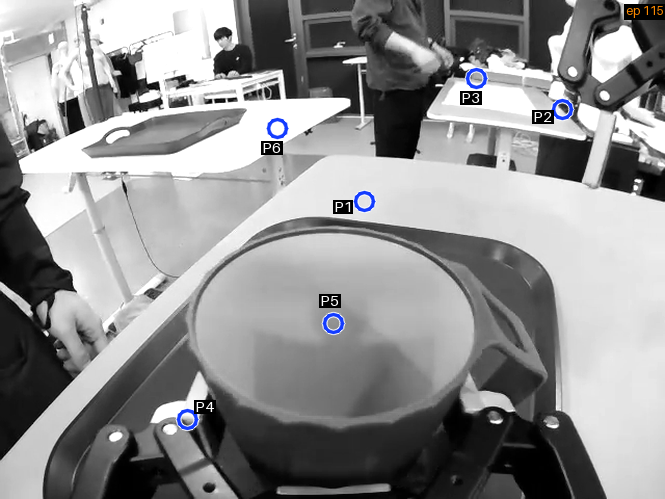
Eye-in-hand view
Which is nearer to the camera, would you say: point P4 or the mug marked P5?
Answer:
Point P4 sits closer.
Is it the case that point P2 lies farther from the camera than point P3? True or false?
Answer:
false
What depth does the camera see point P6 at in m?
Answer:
Depth: 0.789 m.
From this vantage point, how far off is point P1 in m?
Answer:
0.431 m from the camera.
